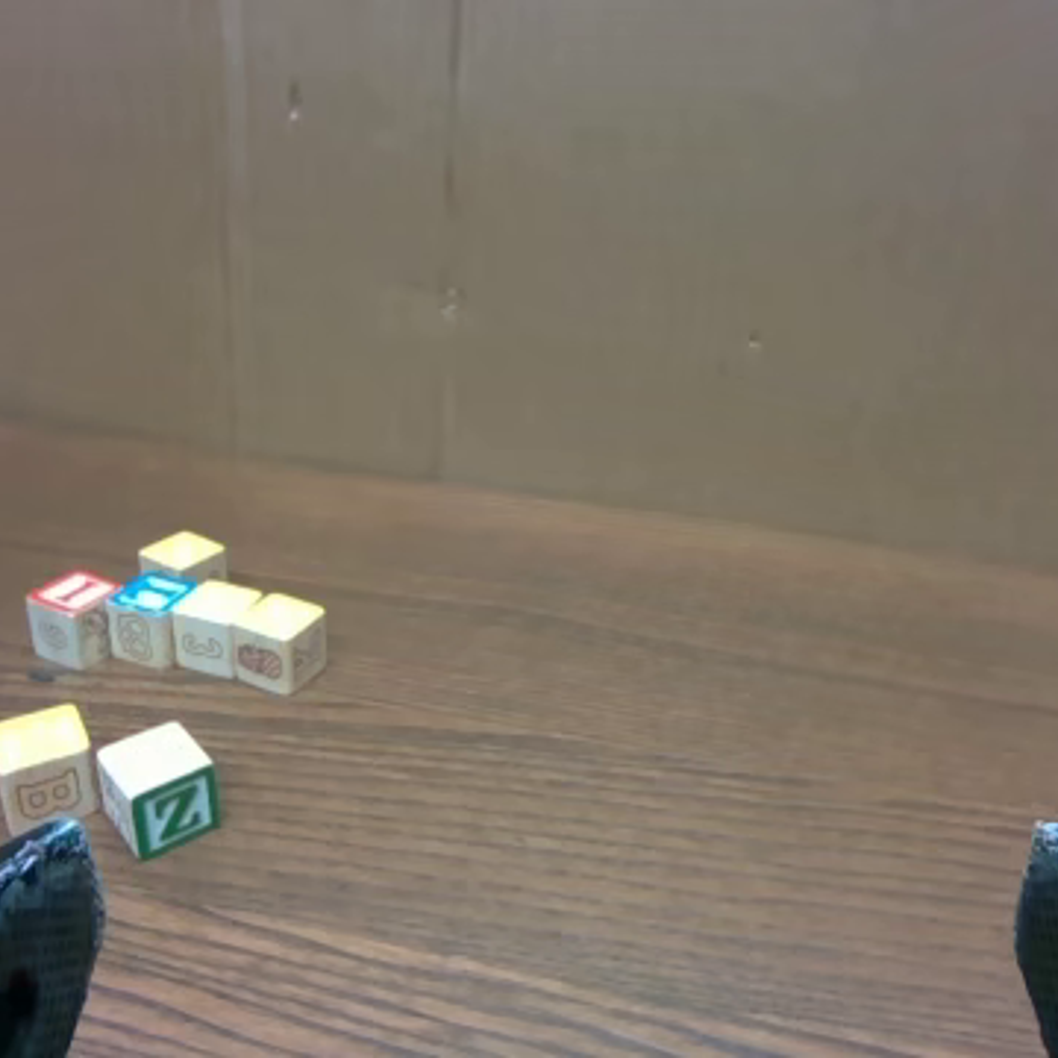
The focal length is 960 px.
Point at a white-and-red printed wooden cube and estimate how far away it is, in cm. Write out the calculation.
Pixel: (69, 618)
Edges: (61, 663), (76, 573)
Size in the image = √((76 - 61)² + (663 - 573)²) = 91 px
Actual size ≈ 4.1 cm
Depth = focal length · actual size / size in the image = 960 · 4.1 / 91 = 43.3 cm
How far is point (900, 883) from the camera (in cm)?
34.9
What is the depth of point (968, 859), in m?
0.36
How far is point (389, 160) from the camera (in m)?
0.57
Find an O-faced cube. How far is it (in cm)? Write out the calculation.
Pixel: (154, 765)
Edges: (138, 736), (182, 846)
Size in the image = √((182 - 138)² + (846 - 736)²) = 118 px
Actual size ≈ 4.1 cm
Depth = focal length · actual size / size in the image = 960 · 4.1 / 118 = 33.4 cm
